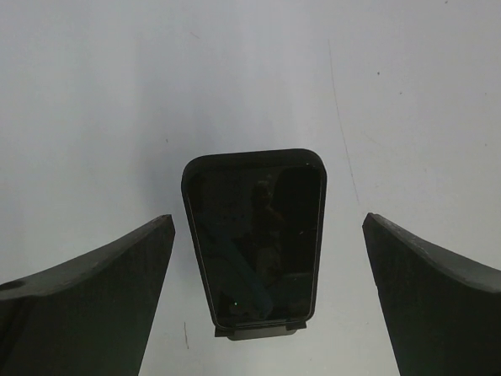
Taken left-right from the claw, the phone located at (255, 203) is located 0.7 centimeters to the left.
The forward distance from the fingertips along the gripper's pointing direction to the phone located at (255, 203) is 1.8 centimeters.
